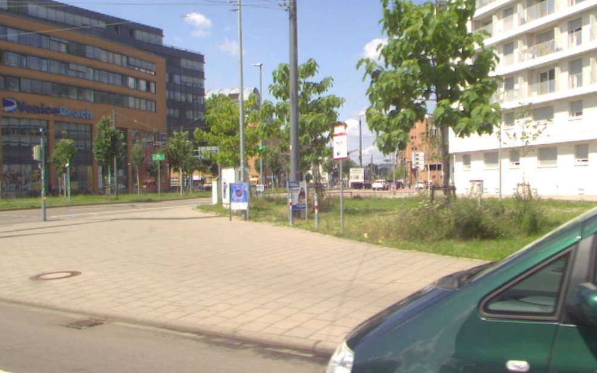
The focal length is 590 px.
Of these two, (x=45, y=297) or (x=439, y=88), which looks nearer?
(x=45, y=297)

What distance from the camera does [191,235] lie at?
611 inches

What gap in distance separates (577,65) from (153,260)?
3812 centimetres

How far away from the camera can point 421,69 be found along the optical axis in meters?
13.1

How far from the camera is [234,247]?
12585 millimetres

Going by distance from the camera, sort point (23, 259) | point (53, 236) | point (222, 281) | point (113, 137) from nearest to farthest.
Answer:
point (222, 281) < point (23, 259) < point (53, 236) < point (113, 137)

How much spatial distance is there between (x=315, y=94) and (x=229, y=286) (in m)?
14.8

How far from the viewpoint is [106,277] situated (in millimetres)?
9643

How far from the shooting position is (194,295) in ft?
26.4

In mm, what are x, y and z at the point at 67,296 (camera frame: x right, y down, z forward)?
(-3190, 1462, 8366)

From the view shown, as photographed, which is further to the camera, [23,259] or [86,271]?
[23,259]

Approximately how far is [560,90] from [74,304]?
134 ft

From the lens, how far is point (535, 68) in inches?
1770

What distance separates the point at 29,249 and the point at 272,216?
9.86 metres

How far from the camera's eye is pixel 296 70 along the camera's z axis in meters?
19.4

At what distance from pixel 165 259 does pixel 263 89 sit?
28.3 metres

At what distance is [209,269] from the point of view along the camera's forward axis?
998cm

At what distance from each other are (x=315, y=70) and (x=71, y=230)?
10.0m

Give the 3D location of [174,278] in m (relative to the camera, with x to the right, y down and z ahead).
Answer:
(-1.93, 1.38, 9.35)

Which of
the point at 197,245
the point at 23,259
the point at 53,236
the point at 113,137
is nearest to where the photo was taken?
the point at 23,259

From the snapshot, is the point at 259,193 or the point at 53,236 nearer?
the point at 53,236

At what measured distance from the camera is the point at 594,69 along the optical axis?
38405mm

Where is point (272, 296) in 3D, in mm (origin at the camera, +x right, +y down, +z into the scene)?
(-331, 1392, 7772)
